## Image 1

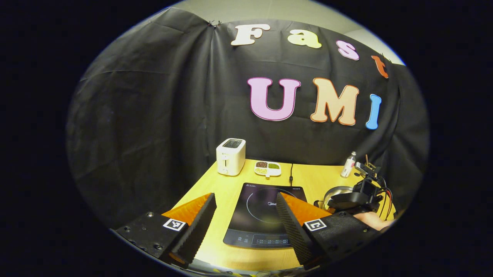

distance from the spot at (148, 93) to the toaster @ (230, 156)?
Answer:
About 51.5 cm
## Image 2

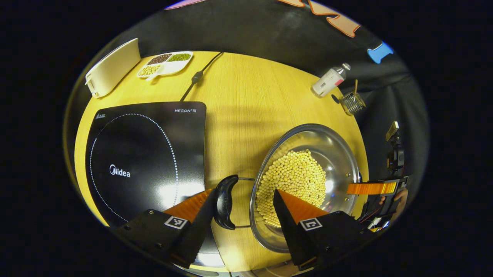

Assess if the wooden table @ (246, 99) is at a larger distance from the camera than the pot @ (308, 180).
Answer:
Yes
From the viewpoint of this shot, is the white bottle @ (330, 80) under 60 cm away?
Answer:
Yes
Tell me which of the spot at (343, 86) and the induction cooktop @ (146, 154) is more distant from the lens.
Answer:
The spot at (343, 86)
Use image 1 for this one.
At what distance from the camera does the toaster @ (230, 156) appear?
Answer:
About 57.1 cm
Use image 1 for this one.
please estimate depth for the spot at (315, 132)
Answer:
About 66.6 cm
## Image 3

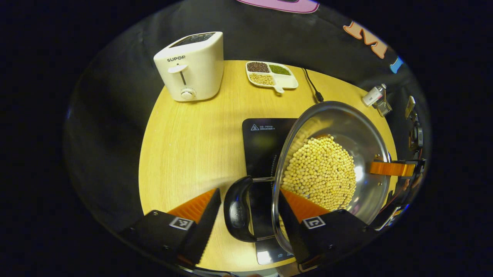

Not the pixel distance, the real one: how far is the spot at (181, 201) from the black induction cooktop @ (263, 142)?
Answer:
About 18.8 cm
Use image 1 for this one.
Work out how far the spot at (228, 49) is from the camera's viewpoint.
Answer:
About 63.5 cm
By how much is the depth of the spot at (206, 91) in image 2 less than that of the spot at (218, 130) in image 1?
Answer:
57.6 cm
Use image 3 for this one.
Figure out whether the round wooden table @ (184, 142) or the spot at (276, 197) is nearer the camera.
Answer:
The spot at (276, 197)
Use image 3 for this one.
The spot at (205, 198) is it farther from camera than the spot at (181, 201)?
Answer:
No
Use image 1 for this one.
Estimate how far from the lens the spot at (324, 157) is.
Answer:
About 70.0 cm
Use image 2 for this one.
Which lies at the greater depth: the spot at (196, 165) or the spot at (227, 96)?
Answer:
The spot at (227, 96)
